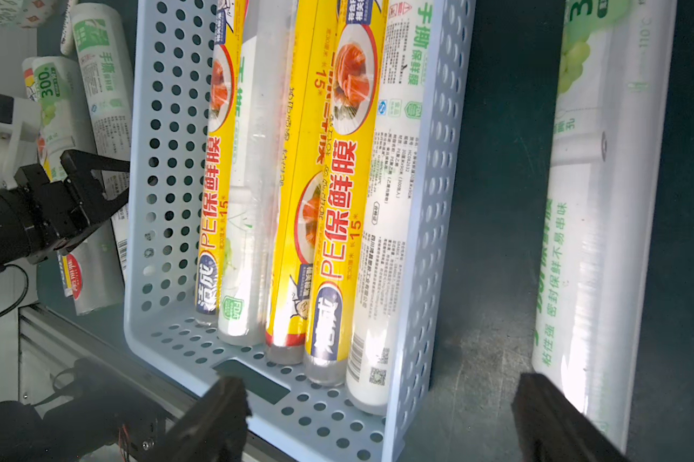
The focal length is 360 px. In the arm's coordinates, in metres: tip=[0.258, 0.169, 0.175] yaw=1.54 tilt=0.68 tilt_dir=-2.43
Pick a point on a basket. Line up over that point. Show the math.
Basket: at (346, 442)
Going straight down, the gripper lands at: (499, 284)
Error right in the picture ≈ -0.077 m
Error up in the picture ≈ -0.086 m
Picture right, in the arm's axes = (cos(yaw), sin(yaw)) = (cos(1.54), sin(1.54)) = (0.031, 1.000)
Picture up, in the arm's axes = (-sin(yaw), cos(yaw)) = (-1.000, 0.031)
Move = error right × picture right + error up × picture up = -0.077 × (0.031, 1.000) + (-0.086) × (-1.000, 0.031) = (0.084, -0.080) m
Goal = tip + move = (0.258, 0.169) + (0.084, -0.080) = (0.342, 0.089) m
Length of the move = √(0.084² + (-0.080)²) = 0.116 m
Already lined up (within 0.02 m)? 0.116 ≥ 0.02, so no
